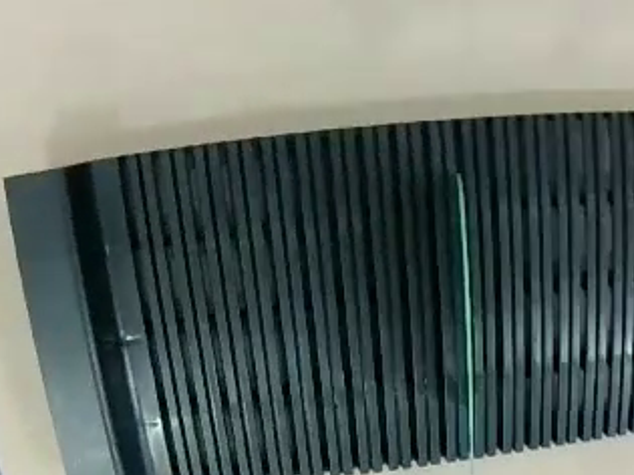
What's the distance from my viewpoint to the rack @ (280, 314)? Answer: approximately 35.0 cm
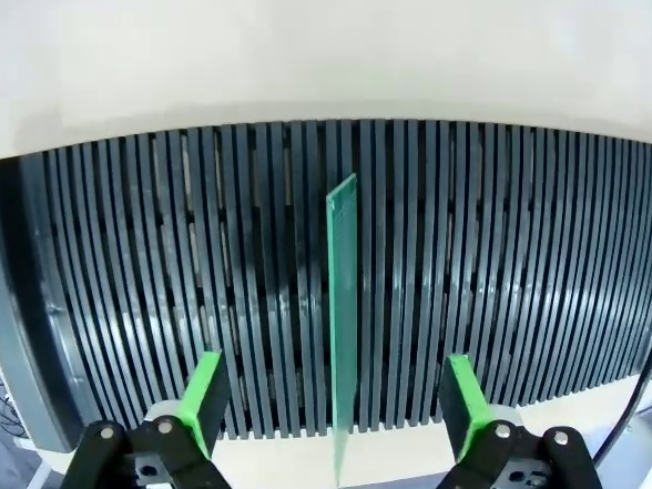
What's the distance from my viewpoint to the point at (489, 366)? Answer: approximately 22.0 cm
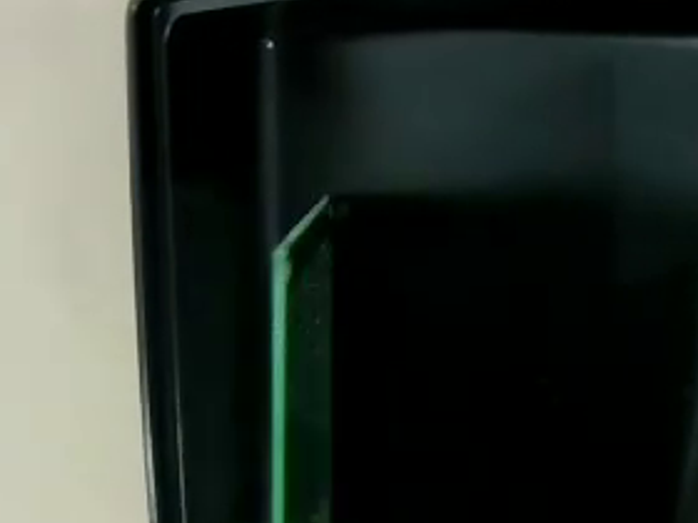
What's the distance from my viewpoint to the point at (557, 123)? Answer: approximately 14.5 cm
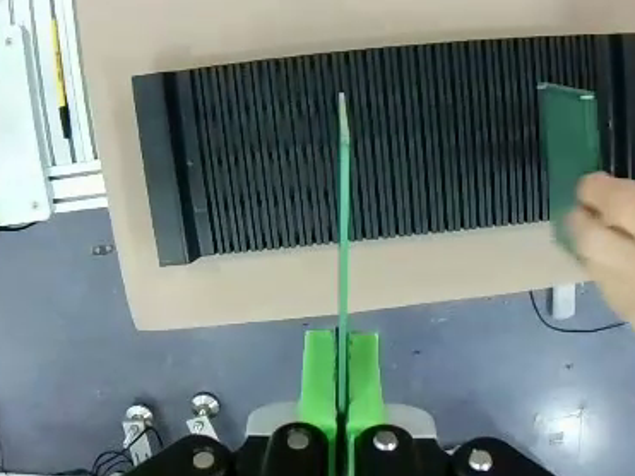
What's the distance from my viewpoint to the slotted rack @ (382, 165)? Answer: approximately 56.4 cm
